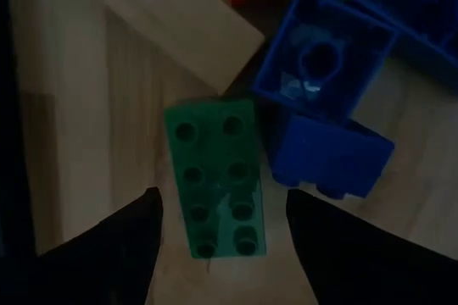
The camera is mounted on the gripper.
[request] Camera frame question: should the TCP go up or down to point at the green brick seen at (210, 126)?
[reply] up
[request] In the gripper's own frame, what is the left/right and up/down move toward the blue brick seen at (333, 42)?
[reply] right: 1.1 in, up: 2.3 in
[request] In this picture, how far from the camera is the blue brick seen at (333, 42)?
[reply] 3.1 in
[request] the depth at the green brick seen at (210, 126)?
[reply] 3.7 in
